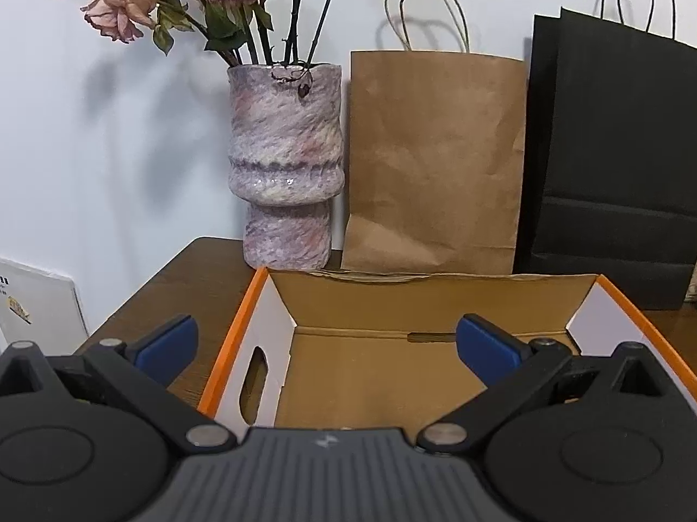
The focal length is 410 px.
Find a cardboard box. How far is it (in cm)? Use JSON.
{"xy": [359, 351], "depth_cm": 35.0}
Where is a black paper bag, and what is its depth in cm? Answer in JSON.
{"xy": [624, 106], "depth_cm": 33.4}
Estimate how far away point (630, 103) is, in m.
0.331
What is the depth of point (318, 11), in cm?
46.6
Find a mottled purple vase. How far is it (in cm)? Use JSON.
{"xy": [286, 135], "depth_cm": 40.1}
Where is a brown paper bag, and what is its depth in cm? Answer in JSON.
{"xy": [434, 120], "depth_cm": 43.0}
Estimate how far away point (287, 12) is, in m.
0.469
